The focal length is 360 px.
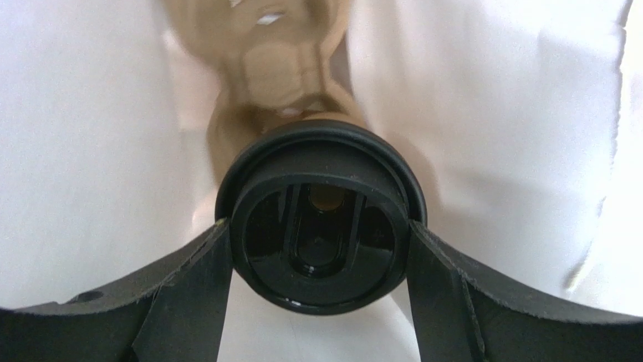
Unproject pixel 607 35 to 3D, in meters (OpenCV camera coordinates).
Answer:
(0.148, -0.075, 0.182)

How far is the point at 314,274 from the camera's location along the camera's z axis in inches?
5.70

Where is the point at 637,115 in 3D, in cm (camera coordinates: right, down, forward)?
(16.9, -3.5, 18.8)

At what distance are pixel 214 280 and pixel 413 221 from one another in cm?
7.4

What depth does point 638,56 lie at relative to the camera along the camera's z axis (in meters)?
0.180

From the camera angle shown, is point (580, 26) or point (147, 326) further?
point (580, 26)

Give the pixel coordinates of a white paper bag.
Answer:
(498, 102)

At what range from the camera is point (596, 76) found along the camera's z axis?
191 millimetres

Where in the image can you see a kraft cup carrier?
[272, 44]

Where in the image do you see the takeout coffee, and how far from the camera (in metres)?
[322,264], 0.145 metres

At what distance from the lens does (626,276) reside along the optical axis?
21.6 centimetres

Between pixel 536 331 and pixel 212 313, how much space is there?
0.082 metres

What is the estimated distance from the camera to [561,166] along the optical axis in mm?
216

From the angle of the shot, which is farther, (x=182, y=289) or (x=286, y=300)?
(x=286, y=300)

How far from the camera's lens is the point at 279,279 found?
0.469ft

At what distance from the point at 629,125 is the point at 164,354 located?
0.790 feet

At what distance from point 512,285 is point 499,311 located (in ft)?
0.073

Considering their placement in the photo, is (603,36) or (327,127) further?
(603,36)

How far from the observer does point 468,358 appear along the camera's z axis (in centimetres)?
7.6

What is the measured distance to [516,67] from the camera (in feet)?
0.688
